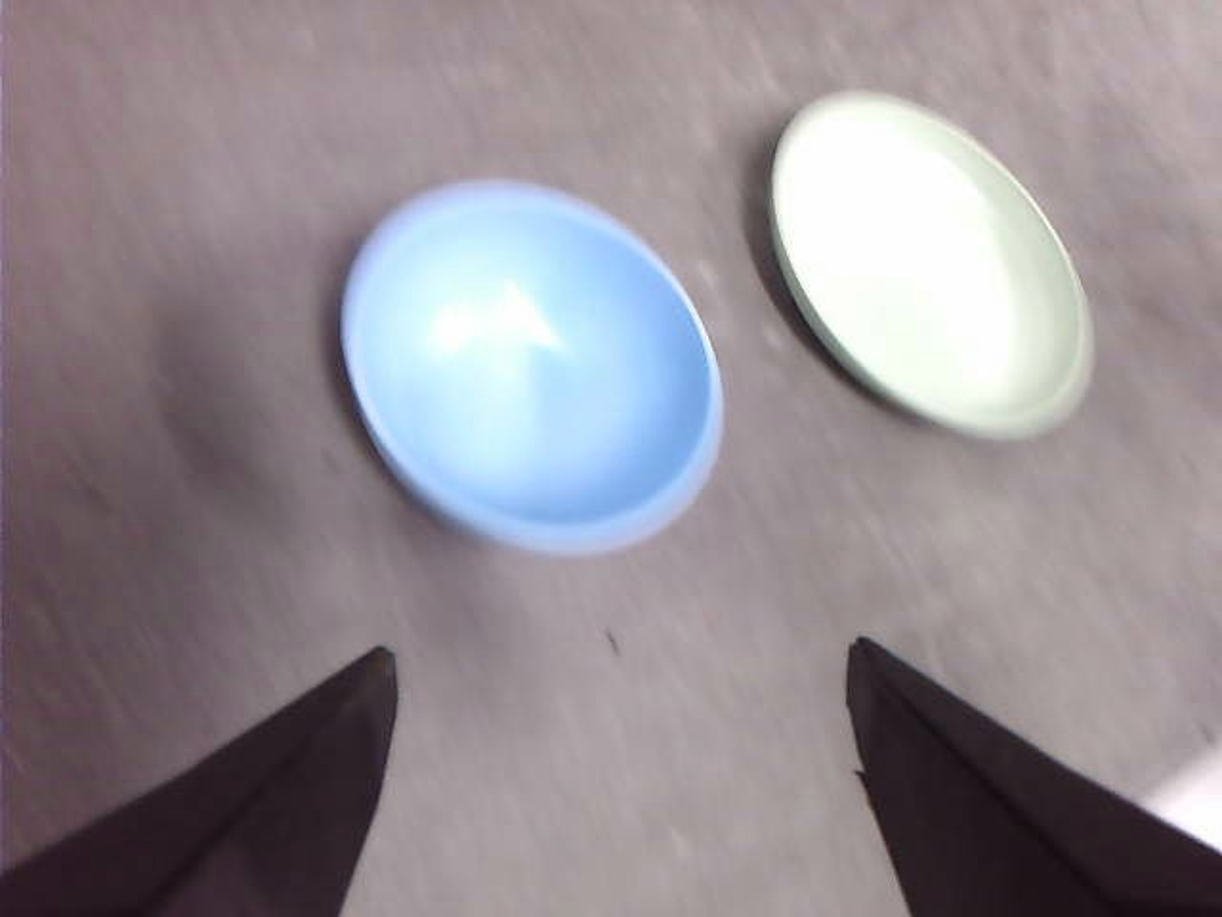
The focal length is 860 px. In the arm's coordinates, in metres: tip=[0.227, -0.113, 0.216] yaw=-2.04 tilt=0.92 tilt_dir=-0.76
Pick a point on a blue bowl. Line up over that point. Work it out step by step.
Blue bowl: at (531, 365)
Going straight down, the gripper lands at: (423, 827)
Offset right in the picture ≈ 0.023 m
Offset up in the picture ≈ 0.179 m
Picture right, in the arm's axes = (cos(yaw), sin(yaw)) = (cos(-2.04), sin(-2.04)) = (-0.452, -0.892)
Picture up, in the arm's axes = (-sin(yaw), cos(yaw)) = (0.892, -0.452)
Move = offset right × picture right + offset up × picture up = 0.023 × (-0.452, -0.892) + 0.179 × (0.892, -0.452) = (0.149, -0.101) m
Target = tip + move = (0.227, -0.113) + (0.149, -0.101) = (0.376, -0.214) m
Distance to move = √(0.149² + (-0.101)²) = 0.180 m
Lined up already (within 0.02 m)? 0.180 ≥ 0.02, so no
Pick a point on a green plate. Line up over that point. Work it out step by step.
Green plate: at (930, 260)
Going straight down, the gripper lands at: (423, 827)
Offset right in the picture ≈ 0.253 m
Offset up in the picture ≈ 0.308 m
Picture right, in the arm's axes = (cos(yaw), sin(yaw)) = (cos(-2.04), sin(-2.04)) = (-0.452, -0.892)
Picture up, in the arm's axes = (-sin(yaw), cos(yaw)) = (0.892, -0.452)
Move = offset right × picture right + offset up × picture up = 0.253 × (-0.452, -0.892) + 0.308 × (0.892, -0.452) = (0.160, -0.365) m
Target = tip + move = (0.227, -0.113) + (0.160, -0.365) = (0.387, -0.478) m
Distance to move = √(0.160² + (-0.365)²) = 0.399 m
Lined up already (within 0.02 m)? 0.399 ≥ 0.02, so no
